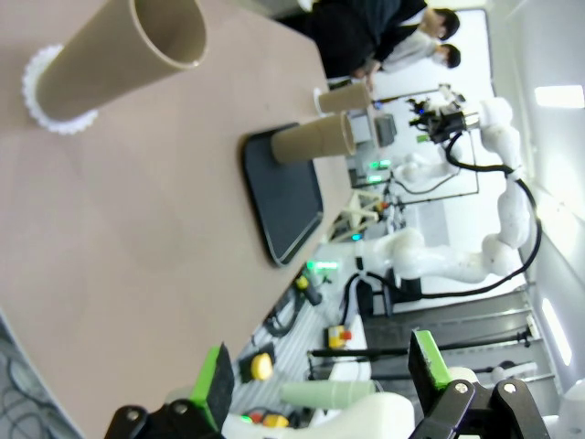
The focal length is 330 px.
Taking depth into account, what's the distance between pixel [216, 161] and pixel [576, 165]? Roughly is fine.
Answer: 3.67 metres
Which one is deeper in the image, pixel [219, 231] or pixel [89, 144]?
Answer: Pixel [219, 231]
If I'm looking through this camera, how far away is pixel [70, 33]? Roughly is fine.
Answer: 0.26 metres
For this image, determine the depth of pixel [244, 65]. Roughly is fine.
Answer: 0.61 metres
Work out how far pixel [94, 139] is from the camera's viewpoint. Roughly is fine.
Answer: 0.30 metres
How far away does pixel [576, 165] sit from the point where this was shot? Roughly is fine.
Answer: 2.49 metres
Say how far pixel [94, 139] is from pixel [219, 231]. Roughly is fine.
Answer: 0.24 metres
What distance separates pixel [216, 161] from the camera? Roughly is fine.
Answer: 0.50 metres
